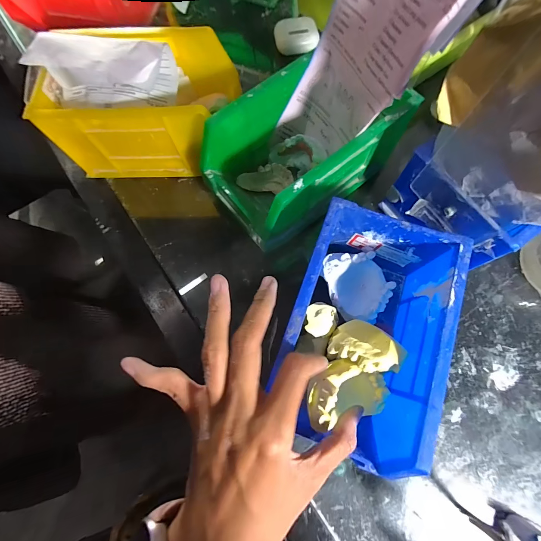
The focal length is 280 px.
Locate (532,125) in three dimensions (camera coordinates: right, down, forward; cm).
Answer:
(12.9, -7.1, 14.0)

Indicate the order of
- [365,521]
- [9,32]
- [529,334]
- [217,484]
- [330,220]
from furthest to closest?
[9,32] → [529,334] → [365,521] → [330,220] → [217,484]

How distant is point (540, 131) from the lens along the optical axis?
13.8 cm

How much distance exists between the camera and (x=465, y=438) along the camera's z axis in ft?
0.780

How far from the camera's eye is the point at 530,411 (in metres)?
0.242

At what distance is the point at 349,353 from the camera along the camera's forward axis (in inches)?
7.88

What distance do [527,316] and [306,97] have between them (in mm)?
291

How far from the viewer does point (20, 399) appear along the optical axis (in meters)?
0.452

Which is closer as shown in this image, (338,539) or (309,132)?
(338,539)

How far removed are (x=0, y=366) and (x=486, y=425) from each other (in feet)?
2.080

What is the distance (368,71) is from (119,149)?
0.237m

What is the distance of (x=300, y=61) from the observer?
9.63 inches

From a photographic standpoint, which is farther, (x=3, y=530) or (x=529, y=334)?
(x=3, y=530)

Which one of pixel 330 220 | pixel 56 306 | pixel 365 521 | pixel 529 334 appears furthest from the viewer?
pixel 56 306

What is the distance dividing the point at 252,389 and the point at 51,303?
2.870ft

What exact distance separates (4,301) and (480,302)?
643 millimetres

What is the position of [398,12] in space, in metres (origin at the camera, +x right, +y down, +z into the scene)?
(0.086, -0.173, 0.191)

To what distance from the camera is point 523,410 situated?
0.243 m

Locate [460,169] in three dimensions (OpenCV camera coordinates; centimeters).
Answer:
(13.6, -7.2, 20.3)

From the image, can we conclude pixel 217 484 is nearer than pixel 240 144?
Yes

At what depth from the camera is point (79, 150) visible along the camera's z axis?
11.08 inches

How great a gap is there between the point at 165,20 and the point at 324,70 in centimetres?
29.0

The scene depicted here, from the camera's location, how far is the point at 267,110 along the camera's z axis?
25.8 cm
